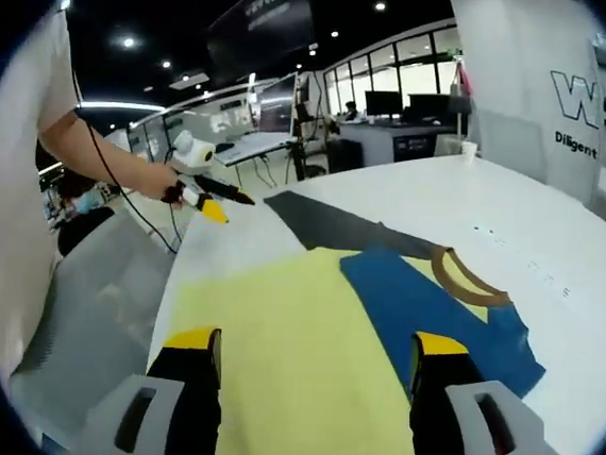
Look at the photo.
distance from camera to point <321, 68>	5.16 meters
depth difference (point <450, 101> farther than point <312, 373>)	1.62 meters
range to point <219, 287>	0.33 meters
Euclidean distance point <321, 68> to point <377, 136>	4.65 meters
